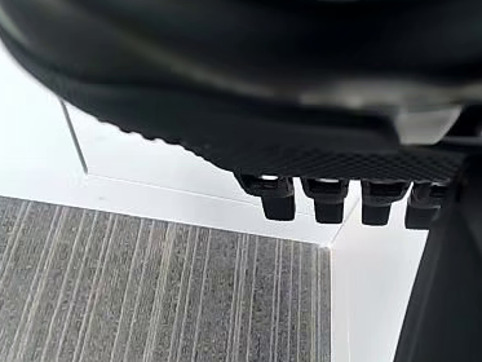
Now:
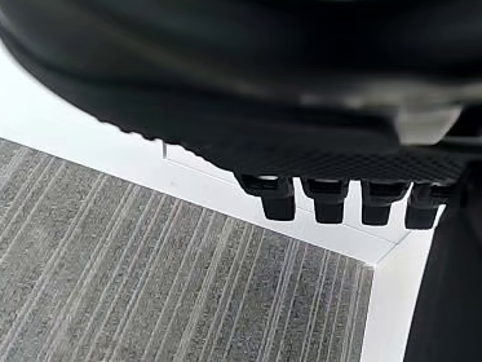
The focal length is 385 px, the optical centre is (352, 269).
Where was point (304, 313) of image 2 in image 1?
[266, 305]
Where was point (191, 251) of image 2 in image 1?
[137, 264]
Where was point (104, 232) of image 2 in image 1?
[39, 261]
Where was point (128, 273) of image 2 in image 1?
[74, 298]
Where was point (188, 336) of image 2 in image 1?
[150, 350]
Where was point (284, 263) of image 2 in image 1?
[237, 259]
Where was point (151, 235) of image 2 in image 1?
[91, 256]
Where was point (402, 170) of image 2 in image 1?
on the gripper
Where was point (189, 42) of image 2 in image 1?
on the gripper
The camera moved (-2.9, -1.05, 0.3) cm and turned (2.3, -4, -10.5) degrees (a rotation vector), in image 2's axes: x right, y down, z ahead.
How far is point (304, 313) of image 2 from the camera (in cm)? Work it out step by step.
Match in image 1: (266, 305)
Lens distortion: small
Corrected for the turn = (266, 305) rotated by (-2.3, 4, 10.5) degrees = (287, 306)
Parallax in x = 287 − 304 = -17 px
Pixels from centre = 287 − 352 = -65 px
Depth = (focal length × move right − pixels from centre × move ahead) ÷ parallax = (385 × (-2.9) − (-65) × 0.3) ÷ (-17) = (-1116.5 − (-19.5)) ÷ (-17) = -1097 ÷ (-17) = 64.5 cm
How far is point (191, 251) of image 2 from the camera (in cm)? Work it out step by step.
Match in image 1: (137, 264)
Lens distortion: small
Corrected for the turn = (137, 264) rotated by (-2.3, 4, 10.5) degrees = (174, 244)
Parallax in x = 174 − 191 = -17 px
Pixels from centre = 174 − 352 = -178 px
Depth = (focal length × move right − pixels from centre × move ahead) ÷ parallax = (385 × (-2.9) − (-178) × 0.3) ÷ (-17) = (-1116.5 − (-53.4)) ÷ (-17) = -1063.1 ÷ (-17) = 62.5 cm
